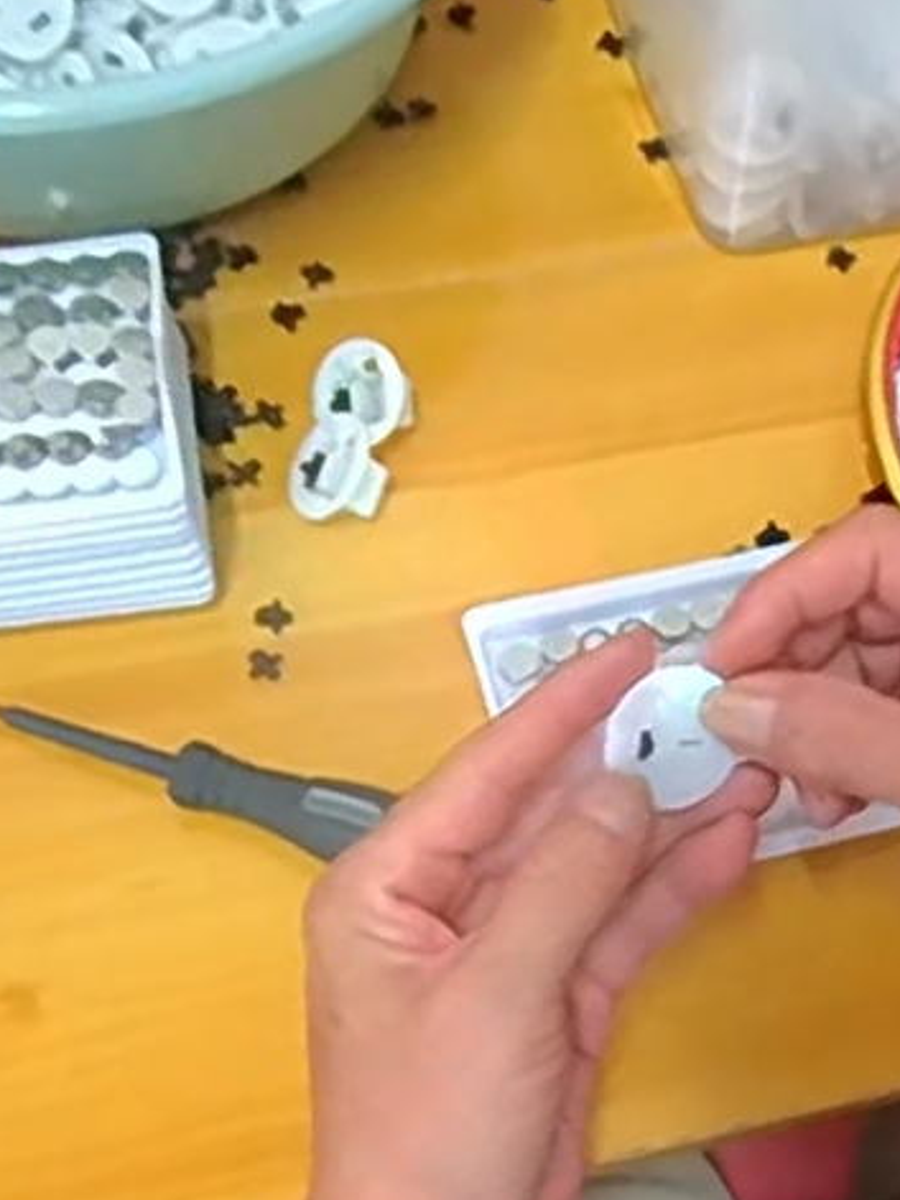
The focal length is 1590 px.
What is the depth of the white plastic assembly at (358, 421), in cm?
49.3
